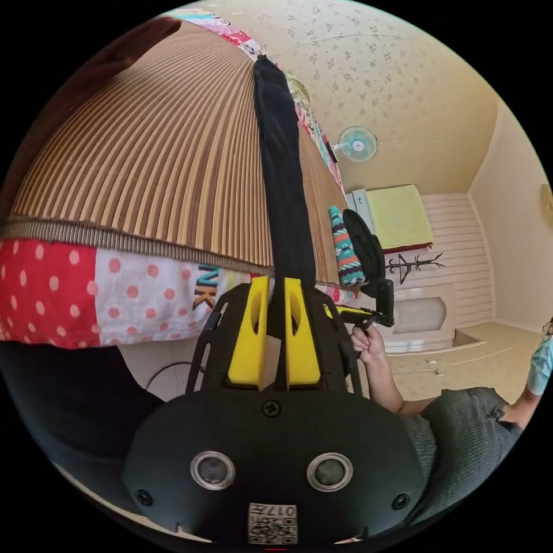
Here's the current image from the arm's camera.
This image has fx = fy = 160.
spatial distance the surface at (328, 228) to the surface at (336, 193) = 53 centimeters
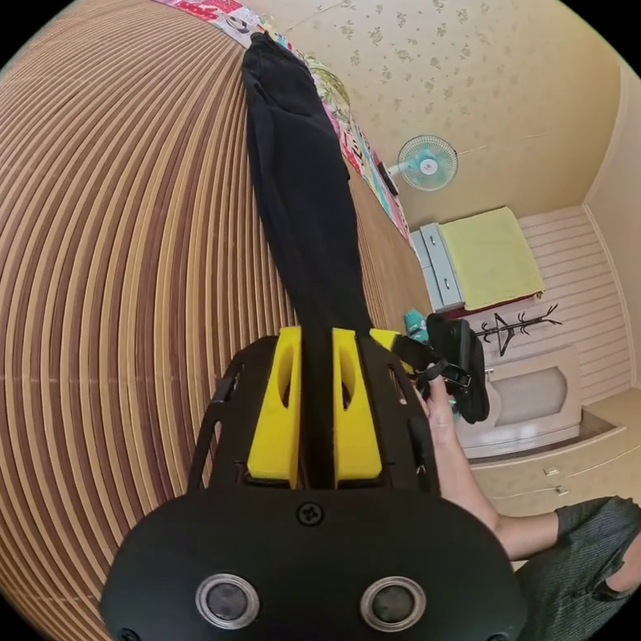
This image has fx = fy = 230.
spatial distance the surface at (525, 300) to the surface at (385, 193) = 223 centimeters
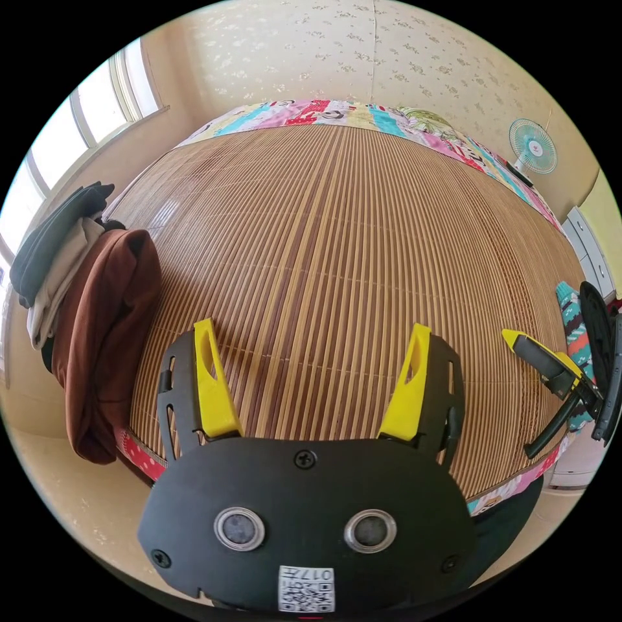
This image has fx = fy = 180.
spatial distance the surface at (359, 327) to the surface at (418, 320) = 6 centimeters
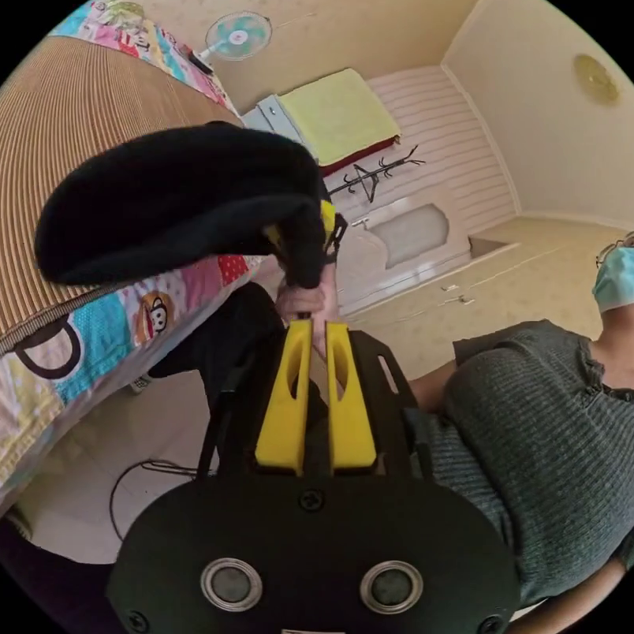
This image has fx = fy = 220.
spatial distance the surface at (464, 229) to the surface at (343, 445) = 331 centimeters
